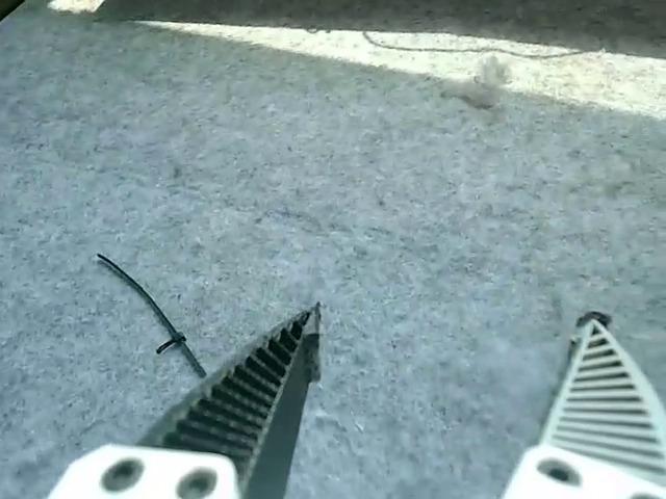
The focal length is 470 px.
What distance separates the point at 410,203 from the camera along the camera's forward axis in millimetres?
255

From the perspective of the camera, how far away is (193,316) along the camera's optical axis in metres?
0.233

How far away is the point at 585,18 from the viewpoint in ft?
1.063

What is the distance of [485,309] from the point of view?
21.6 centimetres

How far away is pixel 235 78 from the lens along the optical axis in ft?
1.096

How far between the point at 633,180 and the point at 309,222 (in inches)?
6.73

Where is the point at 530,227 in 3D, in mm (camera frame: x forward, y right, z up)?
(237, 100, 11)

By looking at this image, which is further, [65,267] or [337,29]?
[337,29]

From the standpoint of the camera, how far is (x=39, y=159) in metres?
0.310

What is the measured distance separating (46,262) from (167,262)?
7.1 cm

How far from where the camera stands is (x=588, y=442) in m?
0.073

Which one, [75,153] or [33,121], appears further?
[33,121]

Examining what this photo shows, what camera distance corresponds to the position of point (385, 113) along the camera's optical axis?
0.296 metres

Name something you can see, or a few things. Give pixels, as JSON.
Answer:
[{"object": "black cable tie", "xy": [175, 334]}]

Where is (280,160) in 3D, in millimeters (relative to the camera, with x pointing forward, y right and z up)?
(284, -31, 53)

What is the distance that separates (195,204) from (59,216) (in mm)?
83

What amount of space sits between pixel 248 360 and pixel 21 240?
0.235 meters

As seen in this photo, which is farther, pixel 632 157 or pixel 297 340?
pixel 632 157
